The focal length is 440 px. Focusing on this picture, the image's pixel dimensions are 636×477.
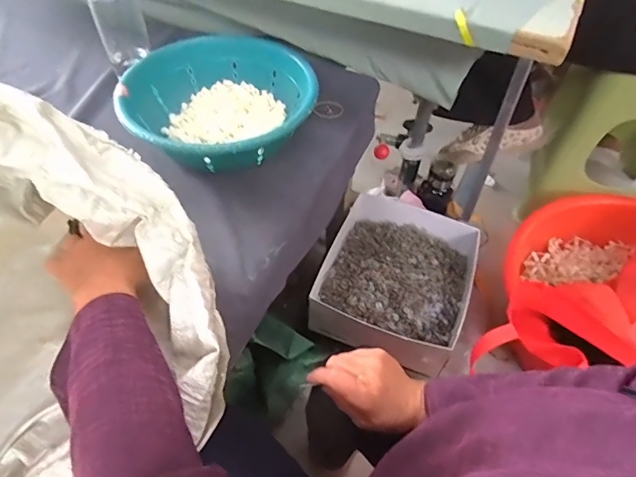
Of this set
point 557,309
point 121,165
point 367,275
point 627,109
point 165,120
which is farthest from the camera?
point 627,109

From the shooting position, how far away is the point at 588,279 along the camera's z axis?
1.040 metres

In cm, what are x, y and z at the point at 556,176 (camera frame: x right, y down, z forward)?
(67.5, -17.6, 124.9)

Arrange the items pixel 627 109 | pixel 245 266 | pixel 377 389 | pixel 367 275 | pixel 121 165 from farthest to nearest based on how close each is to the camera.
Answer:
pixel 627 109 → pixel 367 275 → pixel 245 266 → pixel 377 389 → pixel 121 165

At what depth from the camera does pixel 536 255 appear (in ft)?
3.559

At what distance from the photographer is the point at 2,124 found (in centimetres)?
31.8

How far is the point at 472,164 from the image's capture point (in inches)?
45.12

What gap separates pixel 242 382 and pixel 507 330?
0.442 meters

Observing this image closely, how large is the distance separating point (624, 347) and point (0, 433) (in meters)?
0.781

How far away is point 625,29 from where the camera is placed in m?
0.848

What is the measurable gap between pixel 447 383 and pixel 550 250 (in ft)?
2.717

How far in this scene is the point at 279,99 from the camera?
0.696m

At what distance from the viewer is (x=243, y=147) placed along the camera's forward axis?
1.742ft

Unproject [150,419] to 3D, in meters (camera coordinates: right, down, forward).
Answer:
(-0.108, 0.117, 0.286)

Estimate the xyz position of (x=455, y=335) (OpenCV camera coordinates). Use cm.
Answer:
(26.6, 18.6, 85.2)

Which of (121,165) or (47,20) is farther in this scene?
(47,20)

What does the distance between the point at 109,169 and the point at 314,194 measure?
0.984ft

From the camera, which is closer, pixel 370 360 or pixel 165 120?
pixel 370 360

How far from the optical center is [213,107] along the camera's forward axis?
67.7 centimetres

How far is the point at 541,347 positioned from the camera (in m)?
0.728

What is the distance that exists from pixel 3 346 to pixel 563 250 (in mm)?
1186

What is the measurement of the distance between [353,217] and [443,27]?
0.554 meters

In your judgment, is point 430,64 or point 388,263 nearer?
point 430,64
